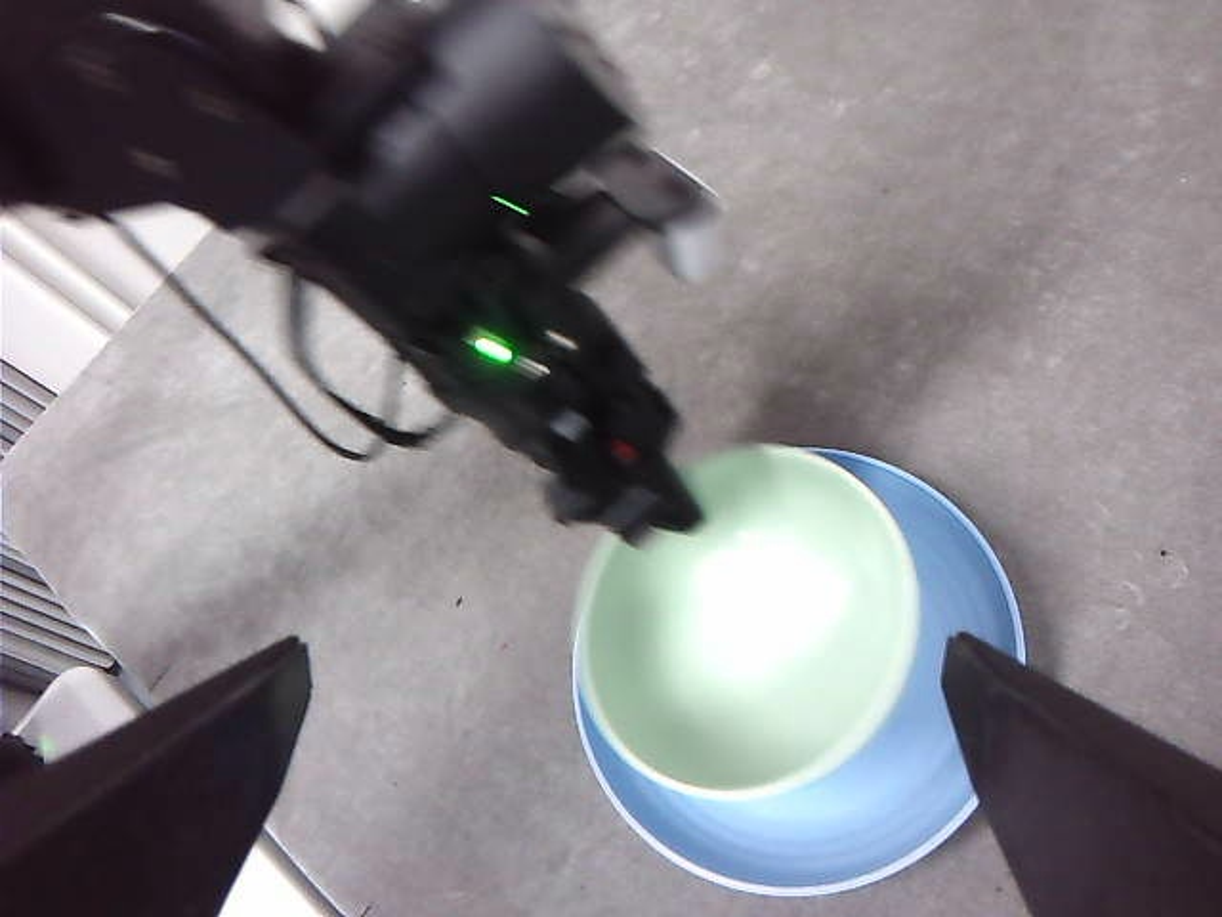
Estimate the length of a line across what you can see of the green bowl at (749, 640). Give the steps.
Physical size ≈ 14.6 cm
Opposite edges: (613, 745), (887, 511)
Apparent size = √((887 − 613)² + (745 − 511)²) = 360 px
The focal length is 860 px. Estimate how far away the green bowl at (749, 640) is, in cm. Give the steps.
Distance = focal length × physical size / apparent size = 860 × 14.6 / 360 = 34.9 cm
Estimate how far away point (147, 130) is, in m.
0.222
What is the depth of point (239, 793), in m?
0.104
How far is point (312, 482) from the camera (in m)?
0.576
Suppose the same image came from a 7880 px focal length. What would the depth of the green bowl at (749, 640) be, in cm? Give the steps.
Distance = focal length × physical size / apparent size = 7880 × 14.6 / 360 = 319.6 cm
